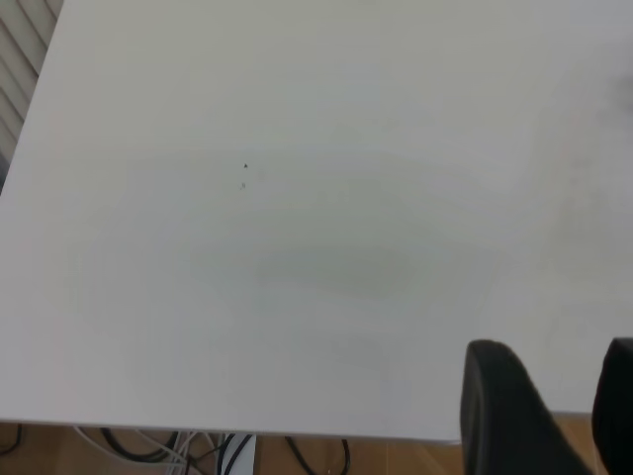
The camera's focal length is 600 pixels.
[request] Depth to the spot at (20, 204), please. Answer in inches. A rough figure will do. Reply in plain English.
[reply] Looking through the camera, the spot at (20, 204) is about 22 inches away.
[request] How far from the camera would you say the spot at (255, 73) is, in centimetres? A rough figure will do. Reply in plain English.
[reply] The depth of the spot at (255, 73) is 60 centimetres.
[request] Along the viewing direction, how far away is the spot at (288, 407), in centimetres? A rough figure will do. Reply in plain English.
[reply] From where the picture was taken, the spot at (288, 407) is about 46 centimetres away.
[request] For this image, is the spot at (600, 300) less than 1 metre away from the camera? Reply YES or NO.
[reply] YES
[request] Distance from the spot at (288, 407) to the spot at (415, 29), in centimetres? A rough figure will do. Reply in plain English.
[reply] Between the spot at (415, 29) and the spot at (288, 407), the distance is 39 centimetres.
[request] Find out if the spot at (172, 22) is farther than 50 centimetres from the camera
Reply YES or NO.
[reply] YES
